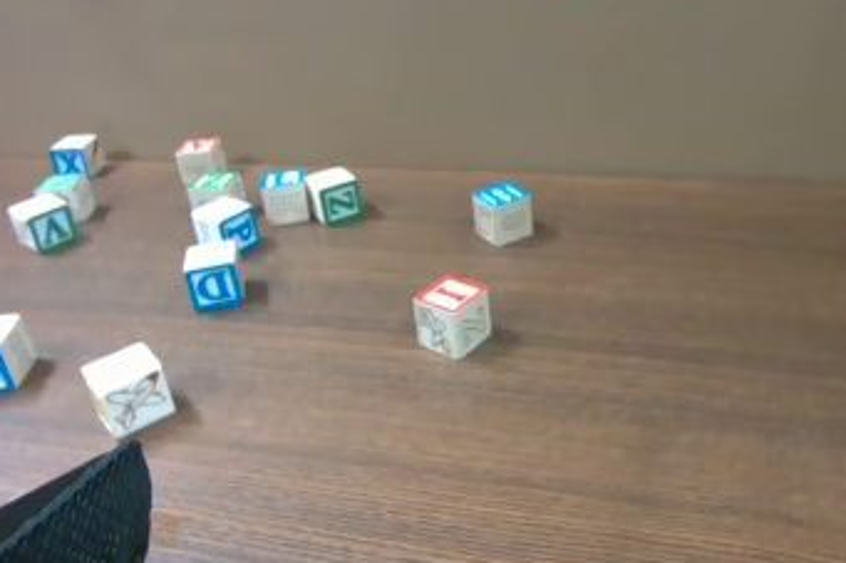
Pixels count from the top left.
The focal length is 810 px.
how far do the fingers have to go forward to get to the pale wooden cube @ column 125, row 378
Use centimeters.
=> around 23.4 cm
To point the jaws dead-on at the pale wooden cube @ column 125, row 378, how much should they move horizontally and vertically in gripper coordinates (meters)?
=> left 0.196 m; down 0.163 m
